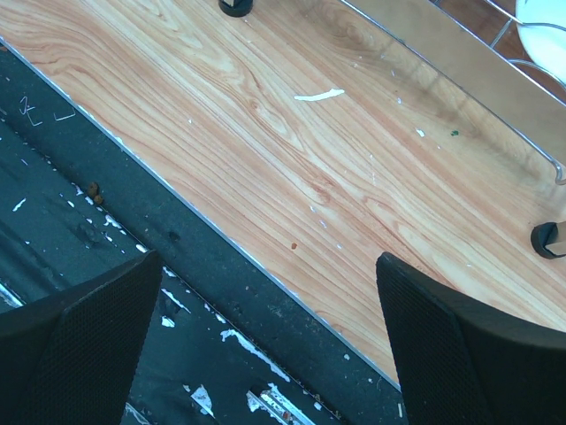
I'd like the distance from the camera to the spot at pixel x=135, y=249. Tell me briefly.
Roughly 0.211 m from the viewpoint.
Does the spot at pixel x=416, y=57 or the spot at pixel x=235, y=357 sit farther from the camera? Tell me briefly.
I'd go with the spot at pixel x=416, y=57.
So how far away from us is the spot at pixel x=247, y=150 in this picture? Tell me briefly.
The depth is 0.234 m.
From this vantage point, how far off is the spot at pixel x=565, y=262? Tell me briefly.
Around 0.245 m.
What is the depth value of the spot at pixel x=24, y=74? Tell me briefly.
It's roughly 0.243 m from the lens.
